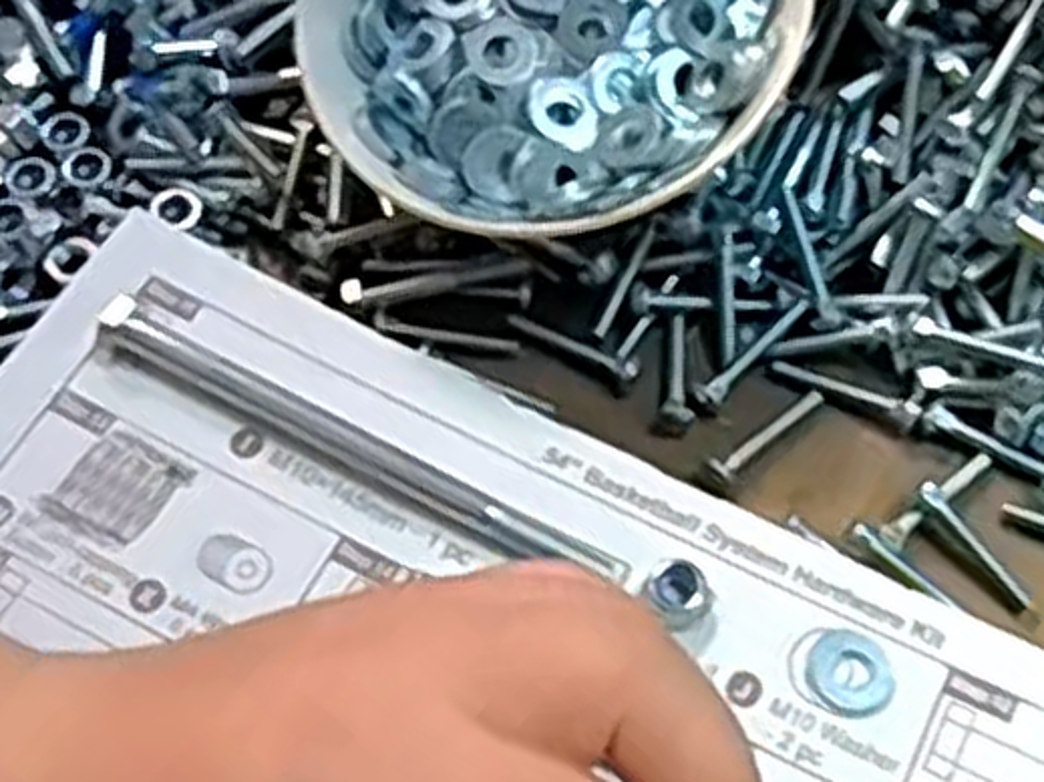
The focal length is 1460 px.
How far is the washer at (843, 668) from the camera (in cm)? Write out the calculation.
Opposite edges: (802, 677), (894, 677)
Actual size: about 2.3 cm
Size in the image = 894 - 802 = 92 px
Depth = focal length * actual size / size in the image = 1460 * 2.3 / 92 = 36.5 cm
